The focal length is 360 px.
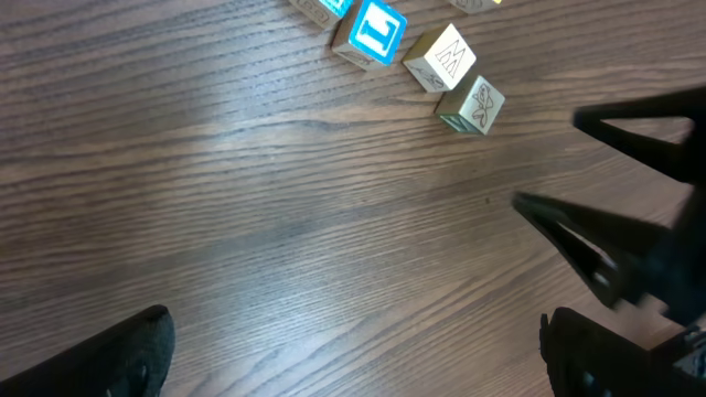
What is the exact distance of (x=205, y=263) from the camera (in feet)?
0.75

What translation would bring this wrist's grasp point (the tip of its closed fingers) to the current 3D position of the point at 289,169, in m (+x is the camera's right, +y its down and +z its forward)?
(-0.042, -0.053, 0.140)

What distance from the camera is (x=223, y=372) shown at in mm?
248

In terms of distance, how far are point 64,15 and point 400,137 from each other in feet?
0.66

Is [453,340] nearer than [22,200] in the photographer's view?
No

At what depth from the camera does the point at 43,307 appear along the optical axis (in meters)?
0.20

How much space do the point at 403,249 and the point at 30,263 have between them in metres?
0.23

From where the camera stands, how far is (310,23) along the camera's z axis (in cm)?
22.1

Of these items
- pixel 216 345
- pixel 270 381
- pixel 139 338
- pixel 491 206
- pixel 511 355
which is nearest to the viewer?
pixel 139 338

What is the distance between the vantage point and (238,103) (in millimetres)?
215

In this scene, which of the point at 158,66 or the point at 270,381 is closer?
the point at 158,66

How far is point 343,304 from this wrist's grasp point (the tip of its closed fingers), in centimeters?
18.5

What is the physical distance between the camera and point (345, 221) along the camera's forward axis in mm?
259

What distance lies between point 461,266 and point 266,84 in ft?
0.71

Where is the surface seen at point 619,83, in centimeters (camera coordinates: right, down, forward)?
(25.4, -11.1, 33.9)

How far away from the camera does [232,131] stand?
0.712ft

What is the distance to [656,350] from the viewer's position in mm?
477

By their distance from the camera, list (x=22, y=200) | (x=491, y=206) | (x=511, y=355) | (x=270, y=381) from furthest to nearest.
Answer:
(x=511, y=355) > (x=491, y=206) > (x=270, y=381) > (x=22, y=200)

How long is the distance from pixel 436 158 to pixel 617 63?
21.4cm

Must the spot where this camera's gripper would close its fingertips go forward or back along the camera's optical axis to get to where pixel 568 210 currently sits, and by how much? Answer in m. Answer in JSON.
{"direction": "forward", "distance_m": 0.090}

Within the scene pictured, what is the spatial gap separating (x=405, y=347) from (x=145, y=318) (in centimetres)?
26.3

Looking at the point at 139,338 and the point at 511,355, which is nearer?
the point at 139,338

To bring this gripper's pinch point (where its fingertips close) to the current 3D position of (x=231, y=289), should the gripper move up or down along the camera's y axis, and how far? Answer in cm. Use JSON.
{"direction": "down", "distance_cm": 2.6}

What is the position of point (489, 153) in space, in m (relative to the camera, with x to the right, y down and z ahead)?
(0.112, -0.038, 0.296)

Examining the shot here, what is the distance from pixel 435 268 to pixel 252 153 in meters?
0.18

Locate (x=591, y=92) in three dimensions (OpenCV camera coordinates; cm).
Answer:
(21.9, -9.9, 32.8)

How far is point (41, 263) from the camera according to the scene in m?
0.19
